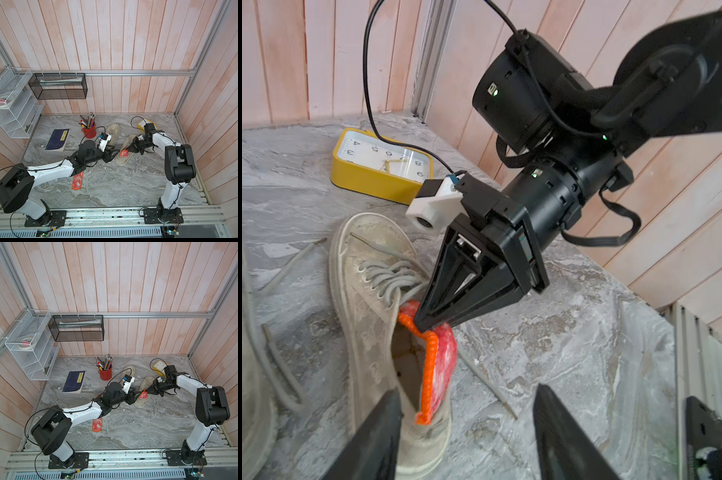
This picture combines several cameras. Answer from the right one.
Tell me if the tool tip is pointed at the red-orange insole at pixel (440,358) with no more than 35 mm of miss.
no

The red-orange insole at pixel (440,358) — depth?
192 mm

